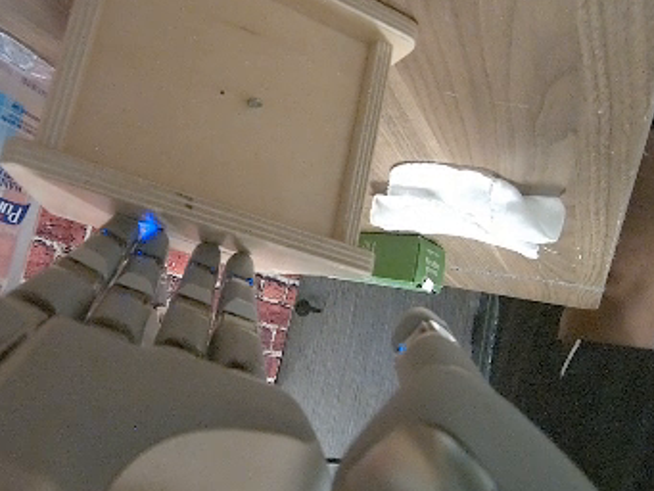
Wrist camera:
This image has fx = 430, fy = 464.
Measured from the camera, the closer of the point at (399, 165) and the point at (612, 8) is the point at (612, 8).
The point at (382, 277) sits 61.3cm from the camera.
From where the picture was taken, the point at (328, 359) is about 245.3cm away.
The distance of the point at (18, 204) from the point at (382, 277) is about 45.5cm.
